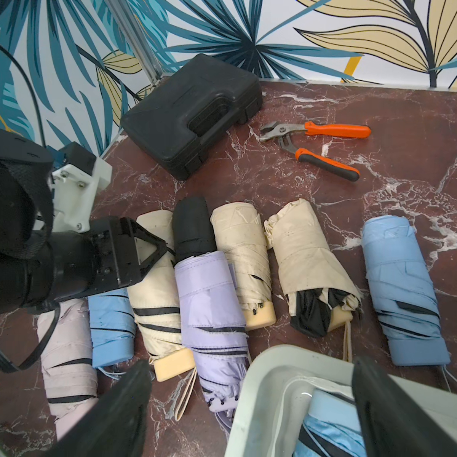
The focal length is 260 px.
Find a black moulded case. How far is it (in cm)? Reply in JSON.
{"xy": [190, 118], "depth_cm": 46.6}
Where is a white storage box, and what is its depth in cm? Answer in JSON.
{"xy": [261, 371], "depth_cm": 17.9}
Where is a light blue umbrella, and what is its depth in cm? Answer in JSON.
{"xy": [333, 432], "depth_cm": 23.6}
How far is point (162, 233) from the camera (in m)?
0.395
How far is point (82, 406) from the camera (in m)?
0.313
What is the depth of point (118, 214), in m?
0.484
